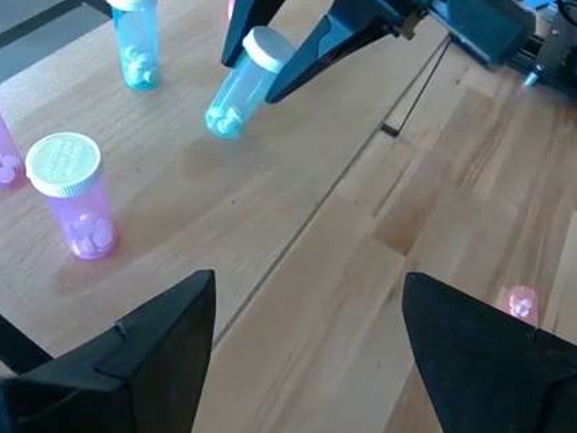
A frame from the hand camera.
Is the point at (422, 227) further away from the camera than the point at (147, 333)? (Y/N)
Y
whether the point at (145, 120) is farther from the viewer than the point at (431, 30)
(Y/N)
N
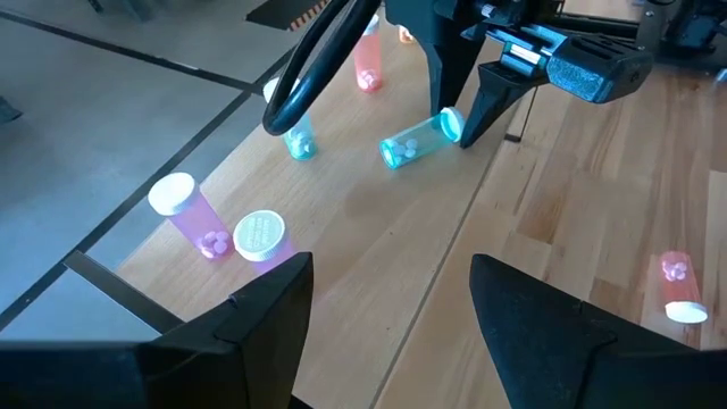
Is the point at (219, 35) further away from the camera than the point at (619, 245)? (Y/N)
Y
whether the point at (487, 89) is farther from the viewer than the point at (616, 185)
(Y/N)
N
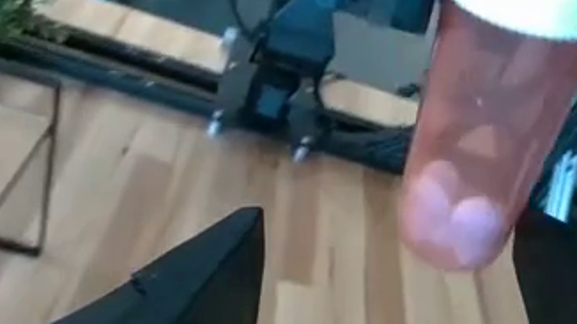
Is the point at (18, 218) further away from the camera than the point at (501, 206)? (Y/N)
Y
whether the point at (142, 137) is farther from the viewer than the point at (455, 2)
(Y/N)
Y
